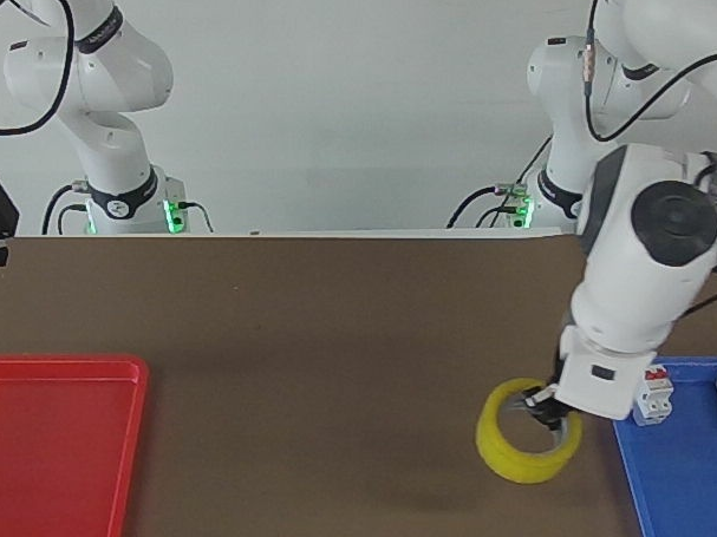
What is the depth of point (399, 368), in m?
1.089
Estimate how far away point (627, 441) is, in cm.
98.8
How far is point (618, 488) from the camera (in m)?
0.970
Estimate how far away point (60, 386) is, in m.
1.049
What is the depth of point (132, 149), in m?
1.217
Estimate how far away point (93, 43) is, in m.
1.036
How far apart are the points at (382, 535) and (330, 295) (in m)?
0.419
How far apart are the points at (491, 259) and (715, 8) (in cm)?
59.1
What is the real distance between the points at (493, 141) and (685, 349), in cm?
93.8
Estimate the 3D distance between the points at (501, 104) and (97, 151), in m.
1.010
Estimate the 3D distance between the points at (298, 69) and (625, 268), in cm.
131.4
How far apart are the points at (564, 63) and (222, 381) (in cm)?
71.8
